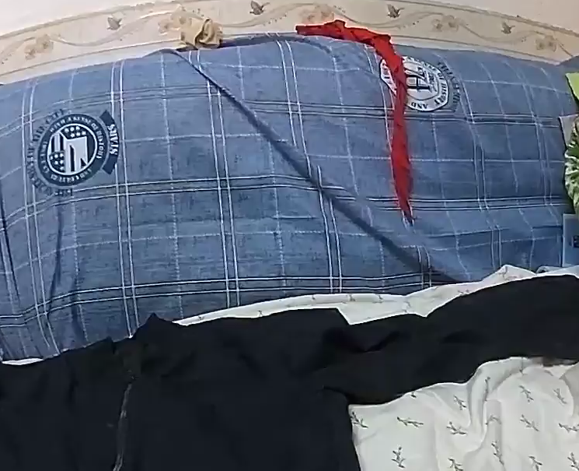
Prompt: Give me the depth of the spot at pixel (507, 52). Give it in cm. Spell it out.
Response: one hundred seven centimetres

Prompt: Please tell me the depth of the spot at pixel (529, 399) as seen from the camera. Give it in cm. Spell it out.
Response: forty-seven centimetres

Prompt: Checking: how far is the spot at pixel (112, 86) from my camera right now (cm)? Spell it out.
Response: seventy-five centimetres

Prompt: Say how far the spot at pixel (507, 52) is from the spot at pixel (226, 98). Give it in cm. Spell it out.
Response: seventy-six centimetres

